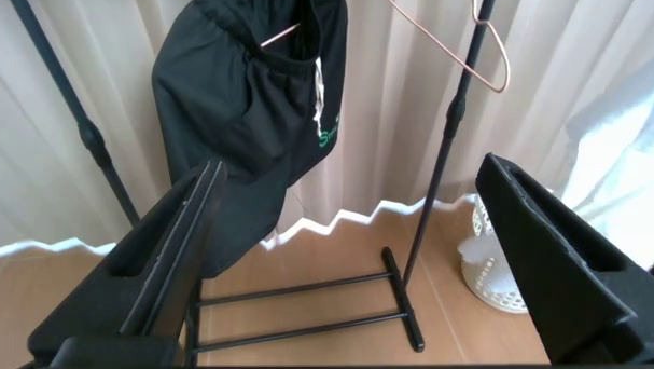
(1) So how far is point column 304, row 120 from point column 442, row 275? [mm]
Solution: 1022
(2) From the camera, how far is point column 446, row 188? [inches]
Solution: 62.8
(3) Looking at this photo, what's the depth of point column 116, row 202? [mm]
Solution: 1291
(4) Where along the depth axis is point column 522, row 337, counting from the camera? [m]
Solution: 1.272
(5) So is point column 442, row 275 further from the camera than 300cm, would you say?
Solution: No.
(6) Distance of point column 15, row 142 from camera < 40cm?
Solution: No.
